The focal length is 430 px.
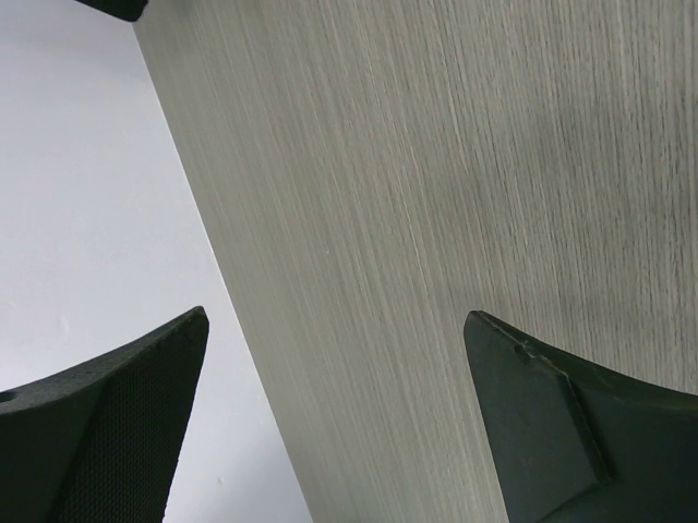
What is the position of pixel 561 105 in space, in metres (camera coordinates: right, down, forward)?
(0.095, -0.071, 0.191)

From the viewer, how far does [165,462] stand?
11.3cm

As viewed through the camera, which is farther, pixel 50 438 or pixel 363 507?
pixel 363 507

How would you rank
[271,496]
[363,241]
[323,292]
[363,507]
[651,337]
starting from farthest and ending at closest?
[271,496], [363,507], [323,292], [363,241], [651,337]

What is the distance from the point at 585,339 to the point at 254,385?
0.515m

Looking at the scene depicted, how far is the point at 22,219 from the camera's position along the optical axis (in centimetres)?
44.7

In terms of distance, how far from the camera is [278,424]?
0.656 meters

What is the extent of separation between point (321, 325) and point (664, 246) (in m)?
0.309

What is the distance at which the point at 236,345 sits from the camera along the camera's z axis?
0.618 m

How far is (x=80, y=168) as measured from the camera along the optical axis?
18.87 inches

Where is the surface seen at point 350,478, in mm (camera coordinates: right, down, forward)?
(1, 269, 533)

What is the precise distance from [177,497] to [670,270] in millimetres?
621

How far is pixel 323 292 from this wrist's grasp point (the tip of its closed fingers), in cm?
26.0

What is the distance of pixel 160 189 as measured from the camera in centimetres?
53.8

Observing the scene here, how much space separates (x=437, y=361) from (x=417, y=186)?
134 millimetres

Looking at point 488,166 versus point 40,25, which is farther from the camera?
point 40,25

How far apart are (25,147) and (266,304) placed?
0.304 meters

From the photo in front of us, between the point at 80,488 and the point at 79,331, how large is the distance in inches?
19.24

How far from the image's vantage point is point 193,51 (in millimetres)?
418

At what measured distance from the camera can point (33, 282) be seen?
0.456 m

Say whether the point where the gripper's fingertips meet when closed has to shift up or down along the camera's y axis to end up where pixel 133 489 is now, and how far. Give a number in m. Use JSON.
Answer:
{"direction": "down", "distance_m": 0.033}

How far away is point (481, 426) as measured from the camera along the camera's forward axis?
31.3 cm

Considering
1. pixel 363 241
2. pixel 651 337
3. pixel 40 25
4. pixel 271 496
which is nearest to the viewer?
pixel 651 337

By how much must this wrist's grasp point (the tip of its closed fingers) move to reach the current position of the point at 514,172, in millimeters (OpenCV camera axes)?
(88, -65, 70)

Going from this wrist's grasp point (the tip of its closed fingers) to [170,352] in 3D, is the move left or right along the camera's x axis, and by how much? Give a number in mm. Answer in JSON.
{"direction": "left", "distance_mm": 46}

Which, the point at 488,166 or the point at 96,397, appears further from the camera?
the point at 488,166

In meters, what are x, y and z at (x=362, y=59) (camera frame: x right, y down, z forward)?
(0.008, -0.127, 0.265)
